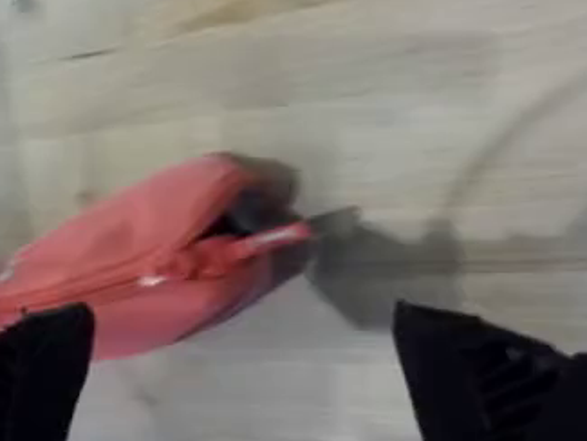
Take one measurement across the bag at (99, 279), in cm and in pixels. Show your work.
True span ~ 7.7 cm
Endpoints: (70, 221), (136, 353)
Span in the image = sqrt((136 - 70)**2 + (353 - 221)**2) = 148 px
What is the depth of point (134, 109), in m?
0.384
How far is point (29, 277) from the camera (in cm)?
33.0
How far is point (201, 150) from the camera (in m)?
0.370
